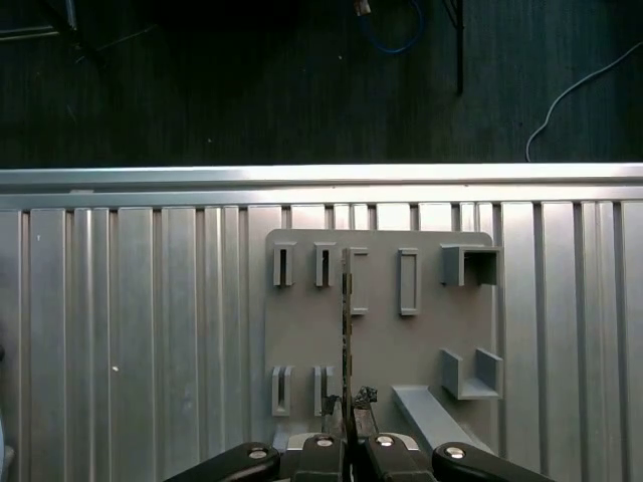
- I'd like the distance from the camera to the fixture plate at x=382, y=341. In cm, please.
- 36.2cm
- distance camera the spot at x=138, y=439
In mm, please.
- 359mm
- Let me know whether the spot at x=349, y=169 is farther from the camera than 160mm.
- yes
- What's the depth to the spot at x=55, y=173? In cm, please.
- 35.9cm
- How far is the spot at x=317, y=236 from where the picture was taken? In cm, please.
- 36.2cm
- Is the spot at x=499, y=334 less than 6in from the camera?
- no
